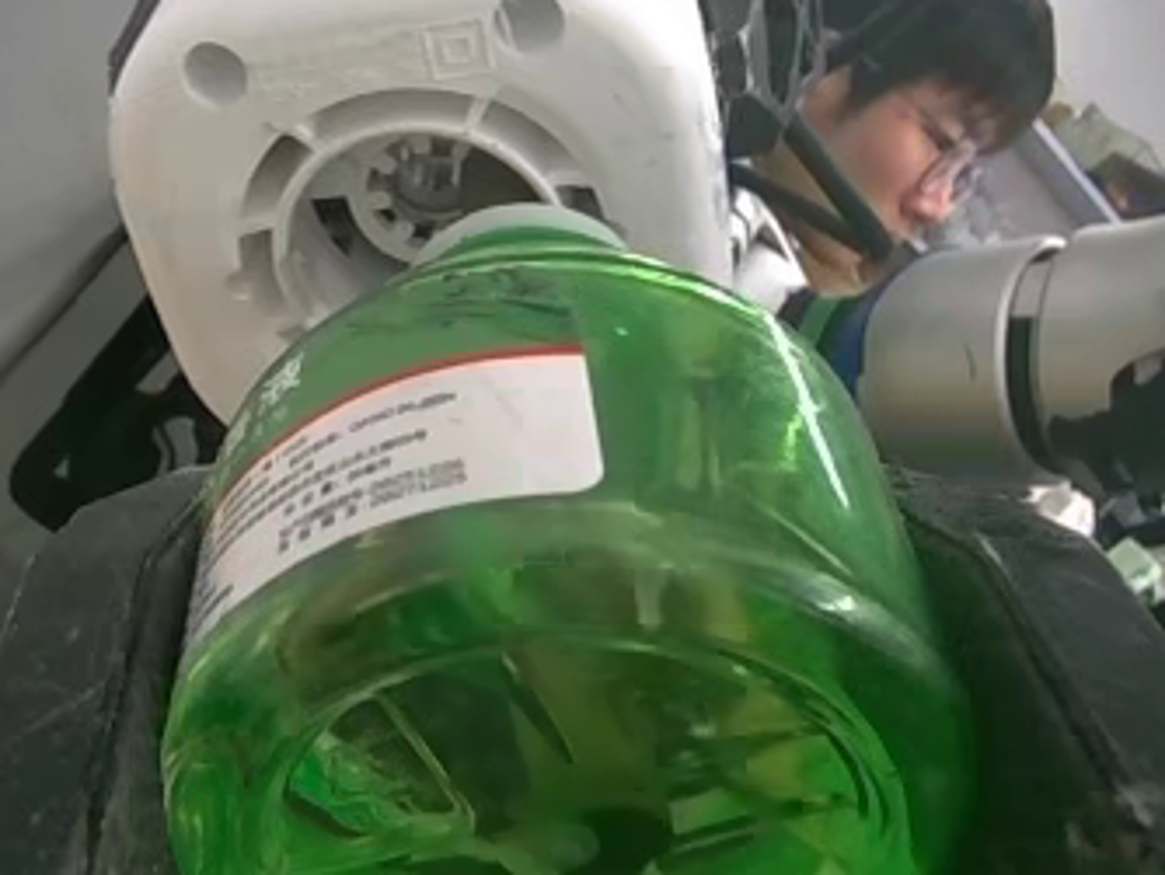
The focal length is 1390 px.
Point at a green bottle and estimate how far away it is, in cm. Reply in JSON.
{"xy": [633, 716], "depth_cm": 6.8}
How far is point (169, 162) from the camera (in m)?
0.117
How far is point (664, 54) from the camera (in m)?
0.109
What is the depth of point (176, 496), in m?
0.084
